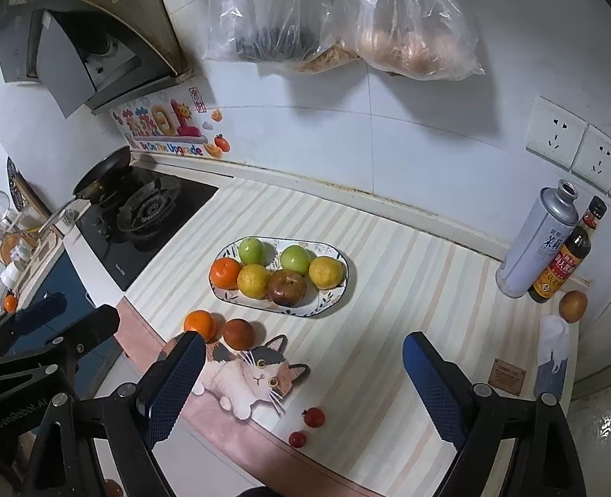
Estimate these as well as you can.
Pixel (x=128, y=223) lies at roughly 70.1 cm from the camera.
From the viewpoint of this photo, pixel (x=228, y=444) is 33.3 cm away.
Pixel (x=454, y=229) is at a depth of 47.9 cm.
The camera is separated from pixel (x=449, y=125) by 34.3 cm.
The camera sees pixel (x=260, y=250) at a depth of 51.0 cm.
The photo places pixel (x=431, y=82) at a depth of 30.8 cm.
